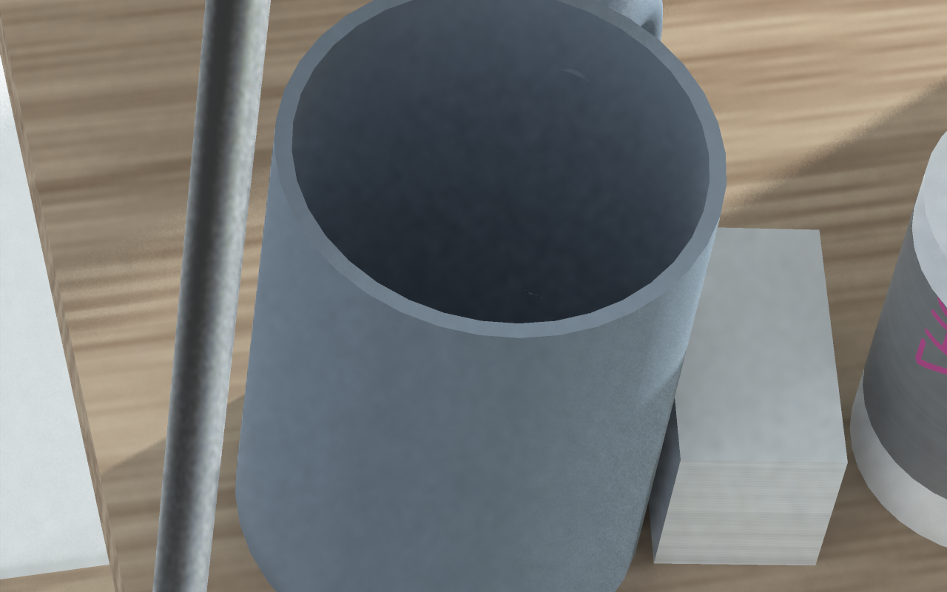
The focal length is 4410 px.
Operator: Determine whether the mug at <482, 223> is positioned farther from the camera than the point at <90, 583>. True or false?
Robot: false
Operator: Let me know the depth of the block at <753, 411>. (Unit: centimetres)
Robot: 83.0 centimeters
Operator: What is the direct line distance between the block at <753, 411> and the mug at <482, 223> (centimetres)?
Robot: 6.4 centimeters
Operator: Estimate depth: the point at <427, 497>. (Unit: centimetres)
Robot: 78.6 centimeters
